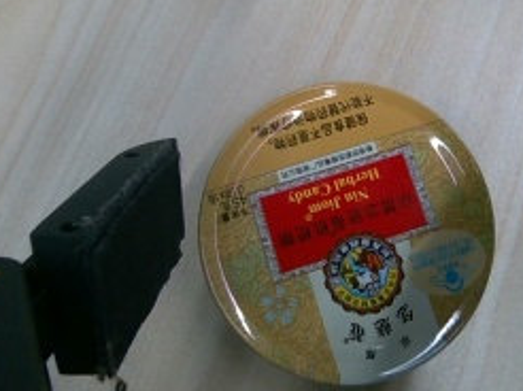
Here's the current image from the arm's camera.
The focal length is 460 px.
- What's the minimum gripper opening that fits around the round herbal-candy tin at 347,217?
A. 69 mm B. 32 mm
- A
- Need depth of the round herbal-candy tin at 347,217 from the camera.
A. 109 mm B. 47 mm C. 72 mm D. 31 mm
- A
